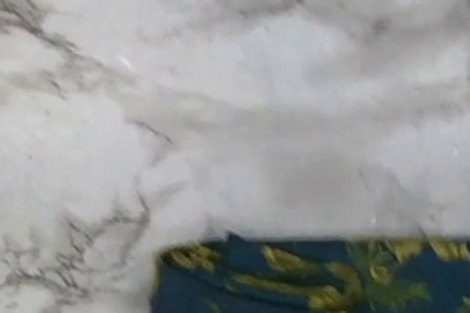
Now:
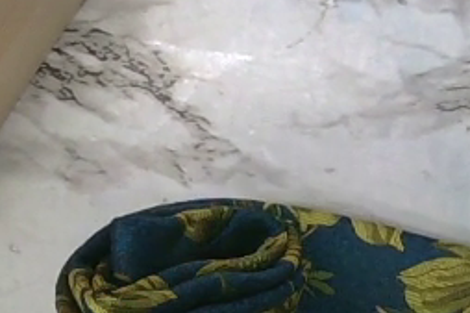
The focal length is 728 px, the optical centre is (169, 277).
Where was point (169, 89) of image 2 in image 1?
[38, 23]
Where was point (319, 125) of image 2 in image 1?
[159, 36]
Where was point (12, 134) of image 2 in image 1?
out of view
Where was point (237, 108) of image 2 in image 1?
[95, 31]
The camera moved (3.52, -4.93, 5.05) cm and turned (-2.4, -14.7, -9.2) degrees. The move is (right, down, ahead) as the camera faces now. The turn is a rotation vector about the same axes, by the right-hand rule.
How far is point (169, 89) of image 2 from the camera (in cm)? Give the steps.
In image 1: (38, 23)
Lens distortion: small
With the camera's turn undone = (38, 23) rotated by (2.4, 14.7, 9.2) degrees = (270, -13)
Disparity in y = -13 − 89 = -102 px
Pixels from centre = -13 − 277 = -290 px
Depth = (focal length × move down − pixels from centre × move ahead) ÷ disparity = (728 × (-4.93) − (-290) × 5.05) ÷ (-102) = (-3589.04 − (-1464.5)) ÷ (-102) = -2124.54 ÷ (-102) = 20.8 cm
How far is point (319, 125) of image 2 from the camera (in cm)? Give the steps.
In image 1: (159, 36)
Lens distortion: small
With the camera's turn undone = (159, 36) rotated by (2.4, 14.7, 9.2) degrees = (394, 9)
Disparity in y = 9 − 125 = -116 px
Pixels from centre = 9 − 277 = -268 px
Depth = (focal length × move down − pixels from centre × move ahead) ÷ disparity = (728 × (-4.93) − (-268) × 5.05) ÷ (-116) = (-3589.04 − (-1353.4)) ÷ (-116) = -2235.64 ÷ (-116) = 19.3 cm
